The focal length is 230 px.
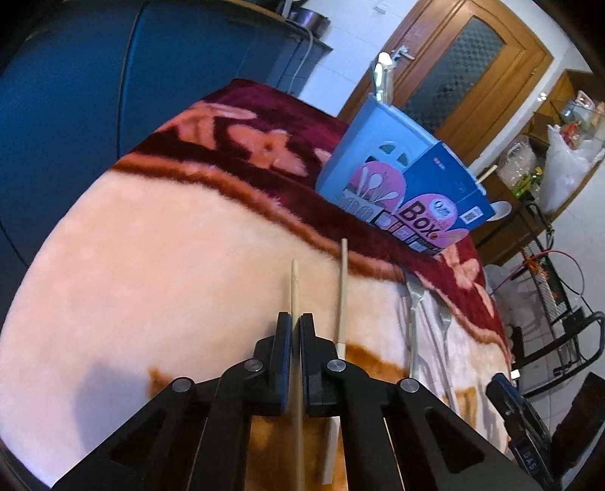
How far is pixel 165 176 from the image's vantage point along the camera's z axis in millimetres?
151

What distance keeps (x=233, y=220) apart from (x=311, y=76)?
1507 mm

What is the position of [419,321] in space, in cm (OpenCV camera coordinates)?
(10.8, 5.6, 18.2)

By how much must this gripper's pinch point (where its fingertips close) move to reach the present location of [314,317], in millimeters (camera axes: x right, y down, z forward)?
(11, 2, 12)

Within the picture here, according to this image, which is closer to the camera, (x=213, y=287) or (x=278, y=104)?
(x=213, y=287)

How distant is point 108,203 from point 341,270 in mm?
177

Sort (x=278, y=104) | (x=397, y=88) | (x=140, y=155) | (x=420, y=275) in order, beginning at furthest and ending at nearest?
1. (x=397, y=88)
2. (x=278, y=104)
3. (x=420, y=275)
4. (x=140, y=155)

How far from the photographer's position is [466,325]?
0.722ft

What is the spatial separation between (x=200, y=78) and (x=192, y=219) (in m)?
0.674

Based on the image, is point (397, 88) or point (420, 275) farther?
point (397, 88)

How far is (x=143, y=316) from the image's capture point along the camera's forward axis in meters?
0.098

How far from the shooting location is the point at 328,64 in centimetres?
106.1

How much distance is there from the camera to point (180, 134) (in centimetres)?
21.0

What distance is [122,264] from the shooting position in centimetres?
10.5

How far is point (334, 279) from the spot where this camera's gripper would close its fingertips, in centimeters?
4.9

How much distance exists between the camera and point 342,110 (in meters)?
1.224

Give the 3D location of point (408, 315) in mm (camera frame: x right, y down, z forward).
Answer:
(93, 47, 177)

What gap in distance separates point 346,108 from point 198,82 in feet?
3.275

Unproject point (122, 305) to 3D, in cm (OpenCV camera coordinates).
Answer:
(-9.1, 2.4, 9.5)

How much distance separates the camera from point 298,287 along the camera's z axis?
149mm

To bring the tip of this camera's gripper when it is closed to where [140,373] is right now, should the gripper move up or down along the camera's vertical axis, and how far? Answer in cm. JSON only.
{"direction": "down", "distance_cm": 1.9}

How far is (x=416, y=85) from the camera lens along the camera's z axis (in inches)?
37.15

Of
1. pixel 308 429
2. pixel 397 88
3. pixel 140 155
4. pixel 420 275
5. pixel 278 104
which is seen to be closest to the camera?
pixel 308 429

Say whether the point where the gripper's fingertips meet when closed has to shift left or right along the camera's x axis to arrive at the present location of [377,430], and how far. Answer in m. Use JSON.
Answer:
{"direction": "right", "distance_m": 0.022}

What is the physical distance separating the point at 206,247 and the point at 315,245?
81 millimetres

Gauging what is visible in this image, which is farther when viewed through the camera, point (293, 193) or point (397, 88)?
point (397, 88)

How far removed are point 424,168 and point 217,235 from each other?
0.569 ft
